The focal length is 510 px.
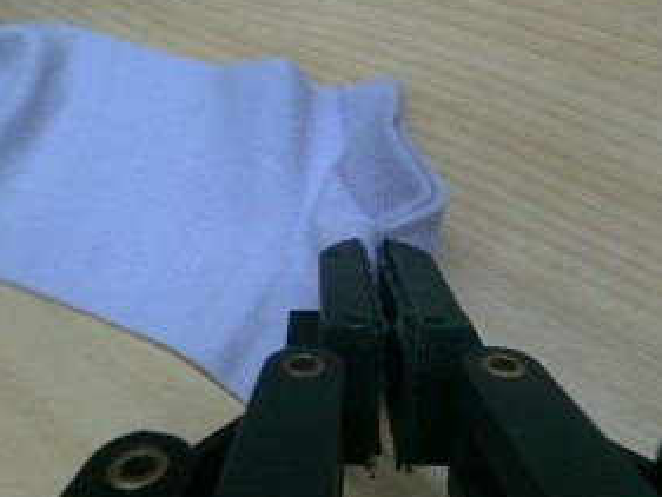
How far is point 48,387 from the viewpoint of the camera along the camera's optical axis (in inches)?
4.77

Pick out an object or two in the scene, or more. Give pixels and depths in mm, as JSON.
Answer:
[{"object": "ribbed cuff", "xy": [394, 184], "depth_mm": 110}]

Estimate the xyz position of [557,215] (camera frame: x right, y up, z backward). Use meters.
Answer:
(0.056, 0.008, -0.128)

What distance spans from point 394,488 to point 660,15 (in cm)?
15.2

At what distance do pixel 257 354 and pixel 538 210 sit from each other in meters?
0.079

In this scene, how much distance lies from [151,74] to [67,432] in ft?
0.329

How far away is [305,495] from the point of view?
0.157ft

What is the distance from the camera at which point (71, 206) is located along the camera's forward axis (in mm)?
125

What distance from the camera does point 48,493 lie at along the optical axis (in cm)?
11.2

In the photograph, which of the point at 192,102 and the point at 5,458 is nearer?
the point at 5,458

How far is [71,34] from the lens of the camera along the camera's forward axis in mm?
162

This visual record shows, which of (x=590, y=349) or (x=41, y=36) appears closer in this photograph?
(x=590, y=349)

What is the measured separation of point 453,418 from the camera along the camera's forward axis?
0.073 meters

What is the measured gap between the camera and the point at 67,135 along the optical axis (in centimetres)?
13.8

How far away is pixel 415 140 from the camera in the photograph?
13.9cm

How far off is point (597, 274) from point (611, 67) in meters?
0.064

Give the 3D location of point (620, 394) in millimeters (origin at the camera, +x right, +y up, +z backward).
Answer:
(62, -31, -110)

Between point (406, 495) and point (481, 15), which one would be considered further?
point (481, 15)
